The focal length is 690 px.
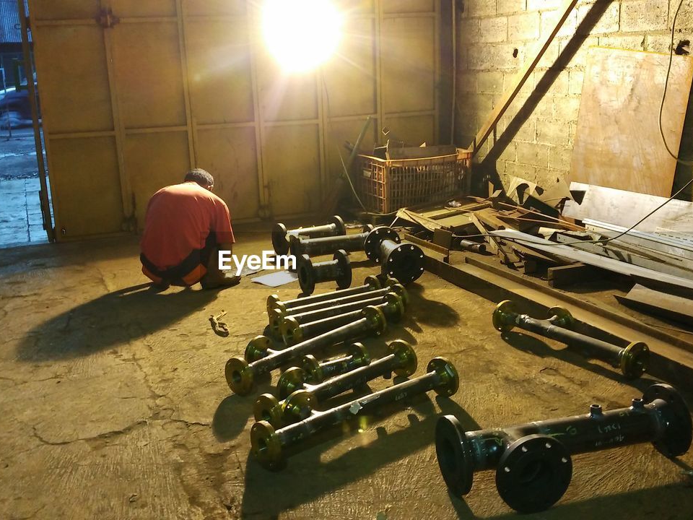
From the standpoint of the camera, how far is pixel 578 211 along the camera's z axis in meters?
6.83

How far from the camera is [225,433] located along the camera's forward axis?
12.0 feet

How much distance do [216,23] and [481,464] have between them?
662 centimetres

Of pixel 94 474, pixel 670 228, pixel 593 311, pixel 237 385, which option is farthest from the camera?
pixel 670 228

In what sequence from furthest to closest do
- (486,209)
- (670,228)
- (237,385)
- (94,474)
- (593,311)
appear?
(486,209)
(670,228)
(593,311)
(237,385)
(94,474)

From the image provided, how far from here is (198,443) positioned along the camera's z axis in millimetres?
3573

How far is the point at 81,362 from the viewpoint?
4.66 meters

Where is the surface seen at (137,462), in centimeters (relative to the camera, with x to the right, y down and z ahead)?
(-104, 101, 341)

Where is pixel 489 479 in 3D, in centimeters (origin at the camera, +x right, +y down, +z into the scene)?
(66, 102, 320)

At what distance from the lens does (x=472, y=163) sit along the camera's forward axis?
8.78 meters

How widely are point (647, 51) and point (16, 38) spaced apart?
31609mm

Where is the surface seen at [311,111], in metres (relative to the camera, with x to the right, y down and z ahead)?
(-0.44, -1.88, 8.71)

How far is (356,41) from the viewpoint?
8721 millimetres

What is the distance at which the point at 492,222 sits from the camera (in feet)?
22.7

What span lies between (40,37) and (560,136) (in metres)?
5.74

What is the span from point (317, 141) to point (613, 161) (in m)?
3.72

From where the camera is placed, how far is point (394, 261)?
19.3 feet

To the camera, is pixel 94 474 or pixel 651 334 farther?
pixel 651 334

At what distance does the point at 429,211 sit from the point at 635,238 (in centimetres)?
250

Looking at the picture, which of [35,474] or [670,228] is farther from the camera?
[670,228]

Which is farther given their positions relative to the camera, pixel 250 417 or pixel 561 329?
pixel 561 329

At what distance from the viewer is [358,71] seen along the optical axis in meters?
8.81

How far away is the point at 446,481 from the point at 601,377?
5.12ft
